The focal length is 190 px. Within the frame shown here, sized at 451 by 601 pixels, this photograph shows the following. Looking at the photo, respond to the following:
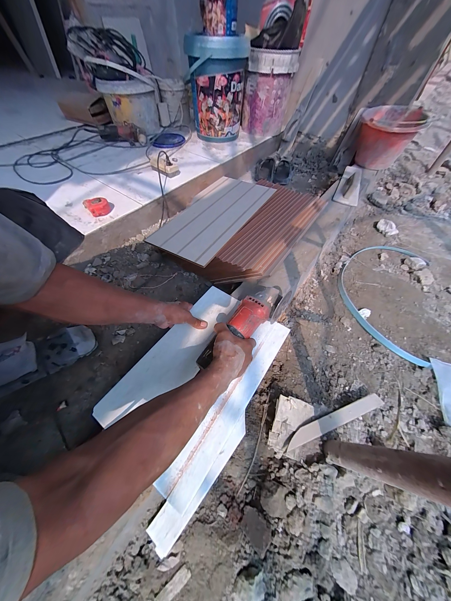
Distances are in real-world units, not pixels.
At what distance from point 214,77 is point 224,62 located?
3.17 inches

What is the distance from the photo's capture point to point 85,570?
0.280 m

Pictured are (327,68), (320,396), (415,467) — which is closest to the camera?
(415,467)

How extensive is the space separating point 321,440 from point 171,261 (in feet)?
2.386

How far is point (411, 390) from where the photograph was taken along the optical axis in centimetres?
53.9

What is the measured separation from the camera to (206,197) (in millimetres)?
751

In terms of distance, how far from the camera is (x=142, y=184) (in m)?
0.886

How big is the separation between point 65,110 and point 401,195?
7.382 ft

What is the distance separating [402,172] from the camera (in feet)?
4.072

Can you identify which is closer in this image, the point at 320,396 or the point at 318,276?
the point at 320,396

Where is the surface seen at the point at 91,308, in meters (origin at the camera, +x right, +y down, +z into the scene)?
(-0.227, 0.014, 0.329)

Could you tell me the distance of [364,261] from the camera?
2.753ft

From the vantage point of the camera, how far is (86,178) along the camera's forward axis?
3.015 ft

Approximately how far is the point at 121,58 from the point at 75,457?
1805 mm

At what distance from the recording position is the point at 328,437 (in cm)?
44.0

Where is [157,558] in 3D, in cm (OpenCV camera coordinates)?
(-12.5, 47.5, 35.8)

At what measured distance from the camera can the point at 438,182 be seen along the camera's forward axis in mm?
1160

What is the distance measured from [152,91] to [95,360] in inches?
61.83

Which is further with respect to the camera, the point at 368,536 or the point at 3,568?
the point at 368,536

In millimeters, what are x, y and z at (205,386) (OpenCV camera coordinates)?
(-29, 124, 281)

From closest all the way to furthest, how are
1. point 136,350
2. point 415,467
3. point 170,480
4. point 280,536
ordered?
1. point 415,467
2. point 170,480
3. point 280,536
4. point 136,350

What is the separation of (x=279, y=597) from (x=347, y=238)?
1100mm
